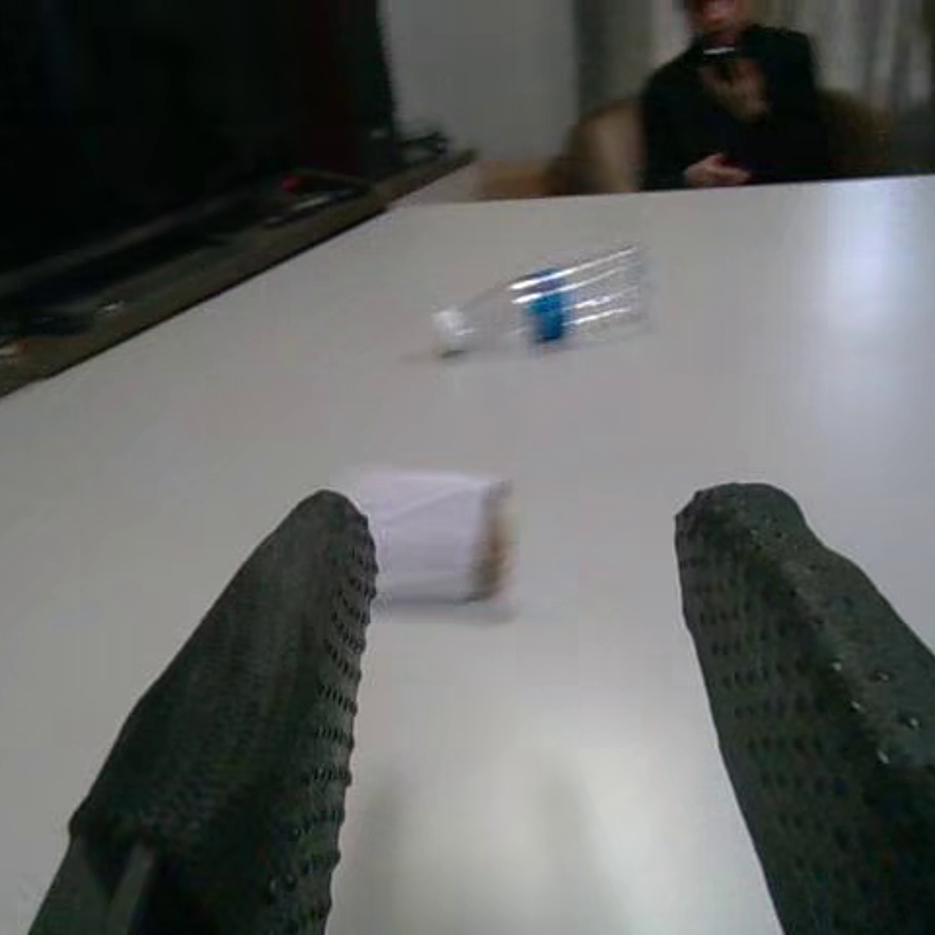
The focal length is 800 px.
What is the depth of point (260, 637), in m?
0.069
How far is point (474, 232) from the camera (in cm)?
88.5
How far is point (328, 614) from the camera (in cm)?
7.8
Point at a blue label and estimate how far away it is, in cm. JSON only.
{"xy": [552, 302], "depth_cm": 54.0}
